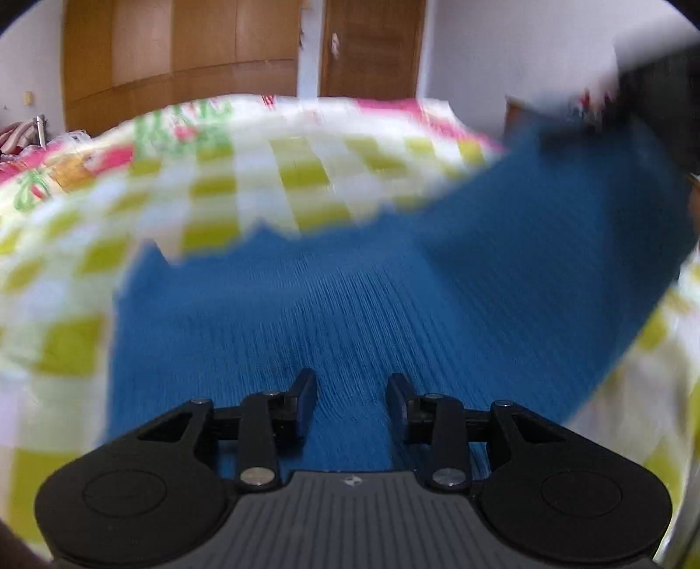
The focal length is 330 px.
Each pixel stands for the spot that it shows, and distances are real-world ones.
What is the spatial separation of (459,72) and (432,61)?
45.0cm

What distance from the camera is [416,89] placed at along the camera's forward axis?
100.72 inches

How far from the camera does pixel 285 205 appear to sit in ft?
1.062

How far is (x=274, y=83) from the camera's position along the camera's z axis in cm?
176.8

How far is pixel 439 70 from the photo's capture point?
227.4cm

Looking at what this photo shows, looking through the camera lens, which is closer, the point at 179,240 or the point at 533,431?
the point at 533,431

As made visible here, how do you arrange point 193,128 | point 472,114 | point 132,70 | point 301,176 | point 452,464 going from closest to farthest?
point 452,464 < point 301,176 < point 193,128 < point 132,70 < point 472,114

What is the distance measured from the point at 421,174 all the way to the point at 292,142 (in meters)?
0.206

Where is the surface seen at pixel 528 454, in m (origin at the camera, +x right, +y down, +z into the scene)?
(0.041, 0.035, 0.062)

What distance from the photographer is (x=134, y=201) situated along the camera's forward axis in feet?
1.038

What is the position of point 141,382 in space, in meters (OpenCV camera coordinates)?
(-0.117, 0.044, 0.150)

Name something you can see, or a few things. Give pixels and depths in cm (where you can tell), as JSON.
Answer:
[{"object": "green-and-white checked sheet", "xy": [263, 175], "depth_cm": 37.2}, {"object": "blue ribbed knit garment", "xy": [372, 298]}]

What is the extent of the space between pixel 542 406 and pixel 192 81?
91.54 inches

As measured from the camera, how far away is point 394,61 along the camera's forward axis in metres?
2.313

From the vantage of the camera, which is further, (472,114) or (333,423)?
(472,114)

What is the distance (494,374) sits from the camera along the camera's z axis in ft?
0.496

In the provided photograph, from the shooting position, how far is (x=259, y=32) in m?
1.474

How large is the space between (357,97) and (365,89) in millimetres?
109
